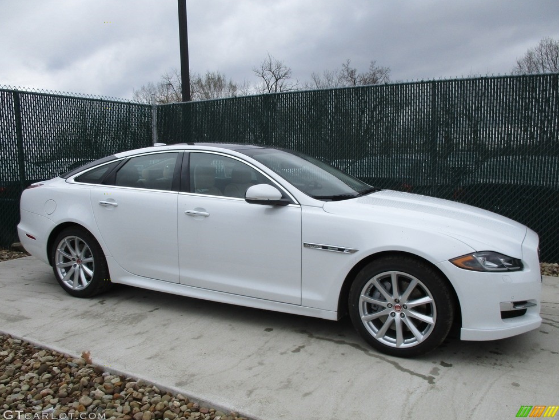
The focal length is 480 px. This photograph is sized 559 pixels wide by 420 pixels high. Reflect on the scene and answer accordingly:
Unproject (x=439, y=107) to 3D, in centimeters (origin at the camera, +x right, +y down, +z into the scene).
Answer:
(215, -138, 643)

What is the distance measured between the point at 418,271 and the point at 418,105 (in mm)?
3935

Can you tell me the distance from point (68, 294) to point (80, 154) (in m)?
3.62

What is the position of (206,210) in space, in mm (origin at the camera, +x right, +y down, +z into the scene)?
(-617, 2, 4047)

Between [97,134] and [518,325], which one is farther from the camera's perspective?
[97,134]

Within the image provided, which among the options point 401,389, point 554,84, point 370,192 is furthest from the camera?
point 554,84

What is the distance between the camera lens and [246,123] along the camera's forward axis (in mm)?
8008

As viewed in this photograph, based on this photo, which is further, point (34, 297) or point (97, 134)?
point (97, 134)

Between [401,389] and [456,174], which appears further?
[456,174]

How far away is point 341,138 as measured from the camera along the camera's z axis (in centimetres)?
710

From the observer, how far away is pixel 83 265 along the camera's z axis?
475 cm

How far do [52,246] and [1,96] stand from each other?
3292mm

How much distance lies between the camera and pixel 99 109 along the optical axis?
8.17 meters

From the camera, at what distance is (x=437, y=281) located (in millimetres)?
3204

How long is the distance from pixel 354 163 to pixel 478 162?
169cm

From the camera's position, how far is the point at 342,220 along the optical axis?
139 inches

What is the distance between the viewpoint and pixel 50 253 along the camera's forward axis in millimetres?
4949

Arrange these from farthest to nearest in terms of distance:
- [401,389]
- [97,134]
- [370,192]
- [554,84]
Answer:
[97,134] > [554,84] > [370,192] > [401,389]

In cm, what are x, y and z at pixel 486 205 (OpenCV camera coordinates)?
(270, -6, 621)

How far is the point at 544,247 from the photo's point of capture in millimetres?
6083

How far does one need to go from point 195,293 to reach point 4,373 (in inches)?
59.2

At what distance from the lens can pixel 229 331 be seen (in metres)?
3.95

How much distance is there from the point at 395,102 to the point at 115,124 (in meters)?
4.86
